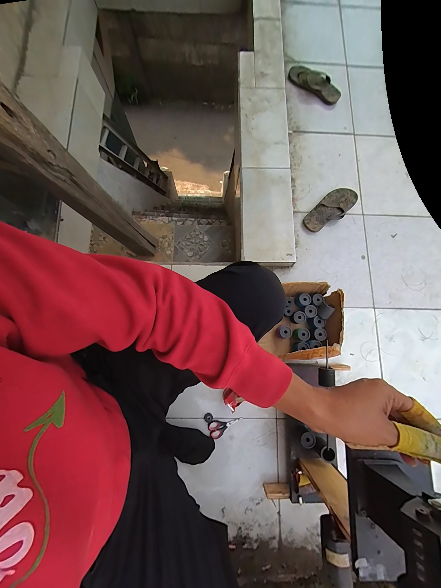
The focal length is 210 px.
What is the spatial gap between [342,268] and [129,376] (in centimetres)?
84.9

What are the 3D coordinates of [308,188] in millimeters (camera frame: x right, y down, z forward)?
(379, -458, 923)

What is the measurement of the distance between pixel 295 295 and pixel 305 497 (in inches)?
25.12

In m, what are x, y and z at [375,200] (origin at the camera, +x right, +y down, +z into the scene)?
(0.682, -0.415, 0.942)

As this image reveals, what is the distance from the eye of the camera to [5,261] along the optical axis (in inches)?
6.40

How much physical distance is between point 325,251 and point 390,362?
1.596ft

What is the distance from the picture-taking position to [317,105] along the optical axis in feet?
3.305

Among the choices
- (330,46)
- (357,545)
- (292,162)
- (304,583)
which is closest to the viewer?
(357,545)

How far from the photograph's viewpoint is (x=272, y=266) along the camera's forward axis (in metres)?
0.819

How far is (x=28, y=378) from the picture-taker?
0.173 m

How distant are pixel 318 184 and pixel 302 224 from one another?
0.202m

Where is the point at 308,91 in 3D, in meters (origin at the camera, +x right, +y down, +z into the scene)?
(0.414, -0.954, 1.006)

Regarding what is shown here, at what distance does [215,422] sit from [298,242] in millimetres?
749

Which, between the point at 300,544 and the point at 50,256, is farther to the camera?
the point at 300,544

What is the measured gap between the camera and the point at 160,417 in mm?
463

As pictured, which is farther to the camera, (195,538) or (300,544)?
(300,544)

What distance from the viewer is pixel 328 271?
0.855 meters

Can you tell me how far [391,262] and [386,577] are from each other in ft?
2.972

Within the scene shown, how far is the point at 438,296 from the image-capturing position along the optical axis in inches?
33.51

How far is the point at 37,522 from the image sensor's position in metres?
0.166

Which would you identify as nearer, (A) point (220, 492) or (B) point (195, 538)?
(B) point (195, 538)

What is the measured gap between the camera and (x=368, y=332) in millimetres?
825

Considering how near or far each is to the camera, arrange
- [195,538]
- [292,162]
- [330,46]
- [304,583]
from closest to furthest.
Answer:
[195,538], [304,583], [292,162], [330,46]
